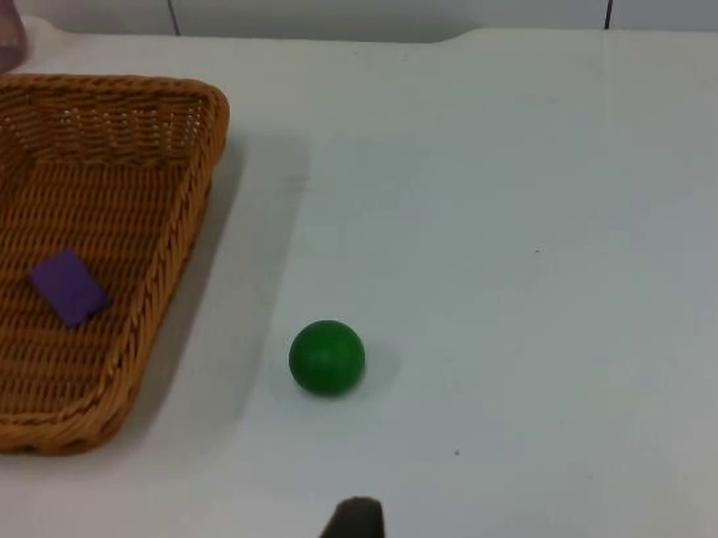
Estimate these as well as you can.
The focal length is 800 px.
measured depth of the block at <70, 288>: 48.7 cm.
the block at <70, 288> max extent: 4.2 cm.
the block at <70, 288>_width: 3.0 cm.
